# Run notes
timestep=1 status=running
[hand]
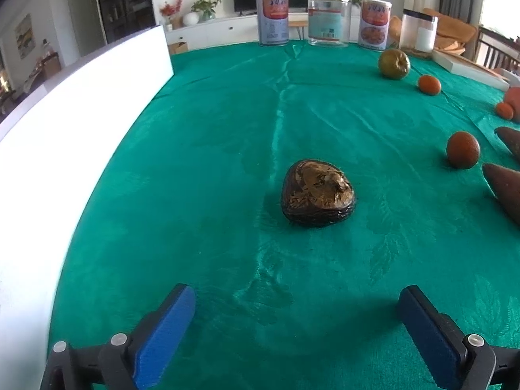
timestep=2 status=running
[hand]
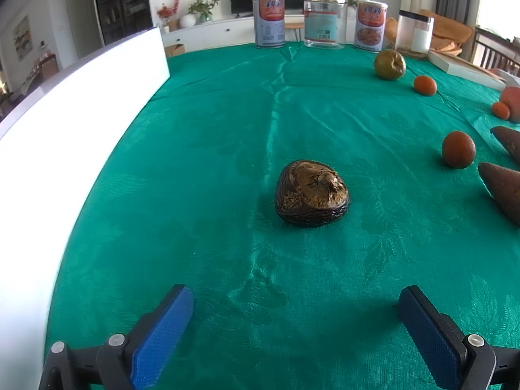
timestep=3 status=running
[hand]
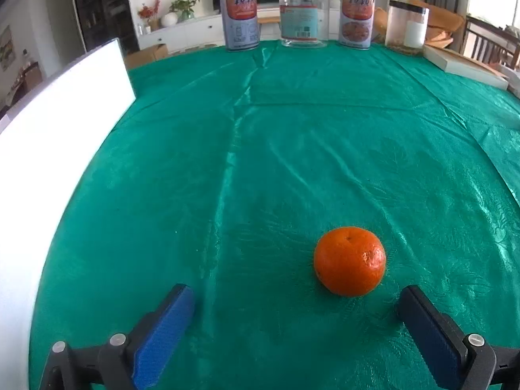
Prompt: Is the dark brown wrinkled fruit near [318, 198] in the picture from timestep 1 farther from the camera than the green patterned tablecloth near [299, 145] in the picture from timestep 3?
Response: No

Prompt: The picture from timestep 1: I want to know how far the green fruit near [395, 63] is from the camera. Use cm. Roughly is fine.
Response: 27 cm

